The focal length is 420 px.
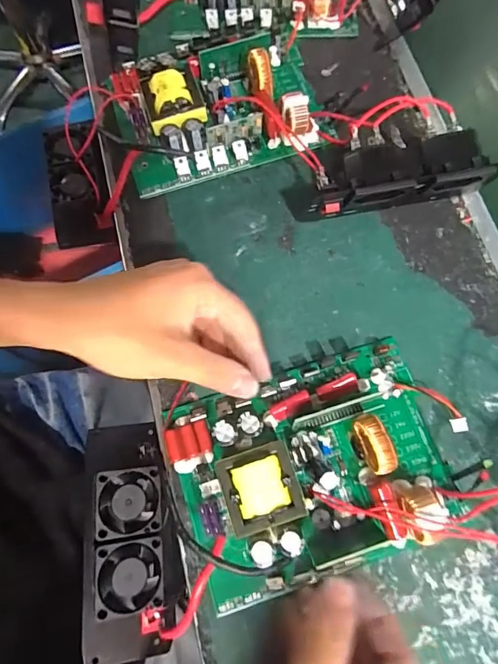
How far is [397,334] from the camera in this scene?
0.306m

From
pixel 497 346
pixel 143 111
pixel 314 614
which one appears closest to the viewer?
pixel 314 614

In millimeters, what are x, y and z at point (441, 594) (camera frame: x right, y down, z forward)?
(118, 160, 258)

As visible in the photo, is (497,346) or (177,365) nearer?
(177,365)

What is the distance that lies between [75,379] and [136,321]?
0.867ft

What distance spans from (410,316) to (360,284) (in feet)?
0.141

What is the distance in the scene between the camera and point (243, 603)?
257mm

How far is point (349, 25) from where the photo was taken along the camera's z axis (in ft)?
1.241

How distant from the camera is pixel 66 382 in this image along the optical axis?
0.460 metres

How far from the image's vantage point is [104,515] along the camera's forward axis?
265 mm

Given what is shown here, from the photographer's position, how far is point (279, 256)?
0.329 metres

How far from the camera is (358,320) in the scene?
309mm

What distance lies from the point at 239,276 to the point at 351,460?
0.511ft

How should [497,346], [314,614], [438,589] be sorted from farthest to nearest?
[497,346] → [438,589] → [314,614]

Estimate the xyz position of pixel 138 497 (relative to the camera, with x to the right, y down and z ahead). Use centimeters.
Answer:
(-7.2, 10.8, 27.7)

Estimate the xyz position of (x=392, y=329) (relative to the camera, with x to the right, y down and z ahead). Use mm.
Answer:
(104, -2, 307)

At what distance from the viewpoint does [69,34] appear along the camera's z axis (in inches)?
47.22

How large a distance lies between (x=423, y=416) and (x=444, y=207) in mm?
167

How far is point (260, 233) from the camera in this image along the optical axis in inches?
13.14

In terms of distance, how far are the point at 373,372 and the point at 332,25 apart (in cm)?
31.3

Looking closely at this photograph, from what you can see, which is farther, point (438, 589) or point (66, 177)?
point (66, 177)

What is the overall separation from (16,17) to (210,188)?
1242mm

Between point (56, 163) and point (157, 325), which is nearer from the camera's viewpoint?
point (157, 325)
